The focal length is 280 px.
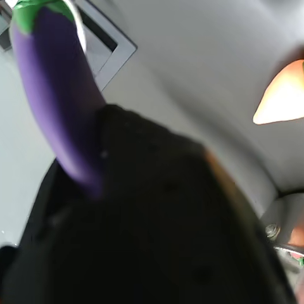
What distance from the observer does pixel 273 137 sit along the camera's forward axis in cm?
30.0

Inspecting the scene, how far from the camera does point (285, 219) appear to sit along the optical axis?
0.290 metres

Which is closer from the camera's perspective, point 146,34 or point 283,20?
point 283,20

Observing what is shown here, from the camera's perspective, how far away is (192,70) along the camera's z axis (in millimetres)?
314

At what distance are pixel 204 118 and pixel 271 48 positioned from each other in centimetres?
15.5

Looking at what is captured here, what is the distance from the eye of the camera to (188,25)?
26.6 cm

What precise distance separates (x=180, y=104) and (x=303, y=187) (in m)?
0.208

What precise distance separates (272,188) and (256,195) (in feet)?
0.130

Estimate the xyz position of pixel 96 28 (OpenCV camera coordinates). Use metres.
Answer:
(-0.077, -0.179, 0.356)

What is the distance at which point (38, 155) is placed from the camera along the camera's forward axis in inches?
19.78

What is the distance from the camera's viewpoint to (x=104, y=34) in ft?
1.172

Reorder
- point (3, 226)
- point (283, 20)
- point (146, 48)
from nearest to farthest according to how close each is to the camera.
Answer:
point (283, 20), point (146, 48), point (3, 226)

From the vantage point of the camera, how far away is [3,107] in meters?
0.467

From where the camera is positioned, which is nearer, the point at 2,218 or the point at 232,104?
the point at 232,104

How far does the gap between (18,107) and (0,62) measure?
0.107m

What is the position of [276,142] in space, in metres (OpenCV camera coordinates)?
(0.152, -0.012, 0.301)

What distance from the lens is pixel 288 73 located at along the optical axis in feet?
0.646
